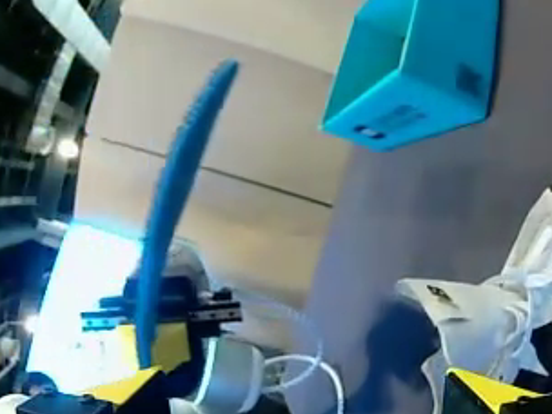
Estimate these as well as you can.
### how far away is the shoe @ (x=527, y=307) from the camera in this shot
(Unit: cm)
20.8 cm

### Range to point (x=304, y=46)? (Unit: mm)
1843 mm

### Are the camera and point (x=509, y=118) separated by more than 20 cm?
Yes

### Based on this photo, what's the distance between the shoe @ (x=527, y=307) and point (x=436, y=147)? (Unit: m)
0.400 m

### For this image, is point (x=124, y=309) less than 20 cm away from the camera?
No

